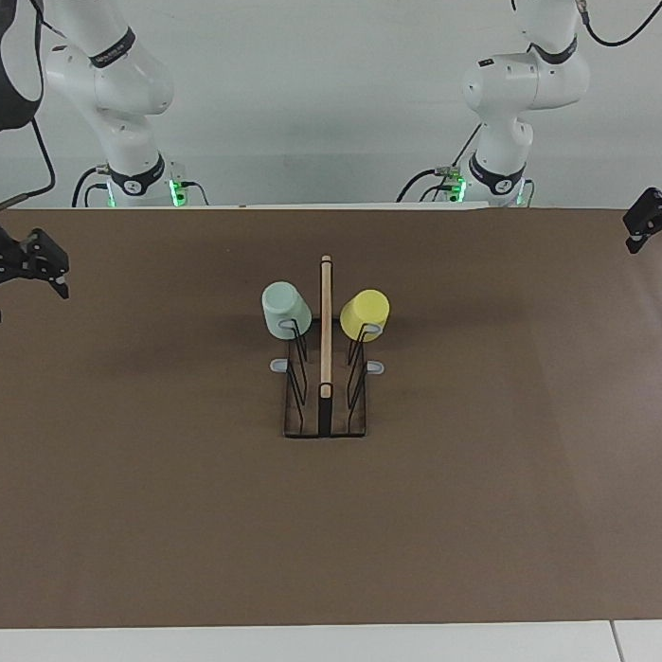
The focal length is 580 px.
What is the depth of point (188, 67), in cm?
162.7
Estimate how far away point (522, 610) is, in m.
0.797
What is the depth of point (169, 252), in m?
1.171
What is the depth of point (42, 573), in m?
0.816
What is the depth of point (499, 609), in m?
0.797
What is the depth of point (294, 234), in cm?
120.5
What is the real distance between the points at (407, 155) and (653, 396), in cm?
118.3
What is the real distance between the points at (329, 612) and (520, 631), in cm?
25.9
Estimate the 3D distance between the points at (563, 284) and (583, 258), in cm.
9.1
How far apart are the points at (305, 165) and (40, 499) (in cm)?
137.1
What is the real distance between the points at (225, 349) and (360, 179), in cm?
114.1
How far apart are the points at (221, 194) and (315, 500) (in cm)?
138.2
